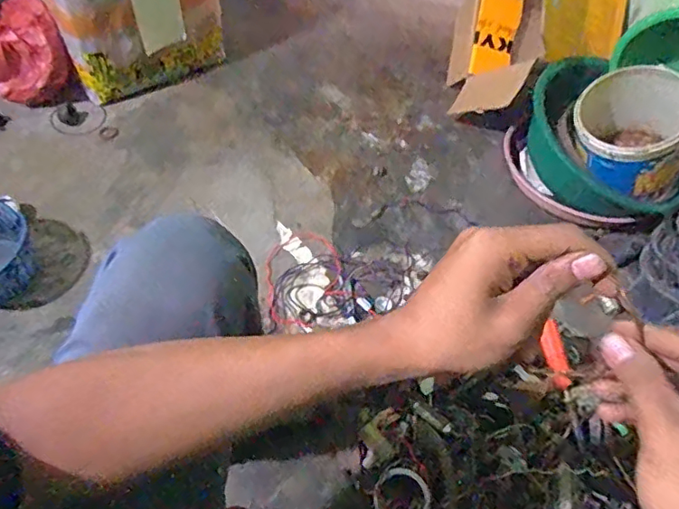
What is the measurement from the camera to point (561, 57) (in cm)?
105.1

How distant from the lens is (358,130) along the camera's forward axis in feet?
3.930

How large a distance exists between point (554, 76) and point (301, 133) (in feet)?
1.657

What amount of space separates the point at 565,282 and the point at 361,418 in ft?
1.806

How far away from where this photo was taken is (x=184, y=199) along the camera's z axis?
3.292 feet

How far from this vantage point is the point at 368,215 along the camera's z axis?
3.488ft

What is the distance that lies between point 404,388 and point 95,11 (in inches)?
34.51

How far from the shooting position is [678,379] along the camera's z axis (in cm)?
30.5

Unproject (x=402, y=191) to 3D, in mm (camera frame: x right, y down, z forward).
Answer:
(125, -124, 1102)

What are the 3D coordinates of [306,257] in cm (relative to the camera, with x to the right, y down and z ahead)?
(-6.4, 0.8, 99.6)

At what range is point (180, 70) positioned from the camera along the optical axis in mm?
1190

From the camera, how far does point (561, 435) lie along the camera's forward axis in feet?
2.408

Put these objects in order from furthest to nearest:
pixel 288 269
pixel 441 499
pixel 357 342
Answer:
1. pixel 288 269
2. pixel 441 499
3. pixel 357 342

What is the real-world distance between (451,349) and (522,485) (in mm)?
514

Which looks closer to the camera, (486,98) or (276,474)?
(276,474)

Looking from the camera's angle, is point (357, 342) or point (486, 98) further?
point (486, 98)

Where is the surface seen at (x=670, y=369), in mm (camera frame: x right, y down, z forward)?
(183, 65, 306)

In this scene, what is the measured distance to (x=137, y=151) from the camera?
3.466 ft

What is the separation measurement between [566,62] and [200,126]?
711mm

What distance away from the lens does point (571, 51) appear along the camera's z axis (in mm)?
1031

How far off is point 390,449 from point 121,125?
840 mm

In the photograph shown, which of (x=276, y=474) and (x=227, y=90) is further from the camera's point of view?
(x=227, y=90)

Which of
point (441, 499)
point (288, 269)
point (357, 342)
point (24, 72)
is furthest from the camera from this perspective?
point (24, 72)
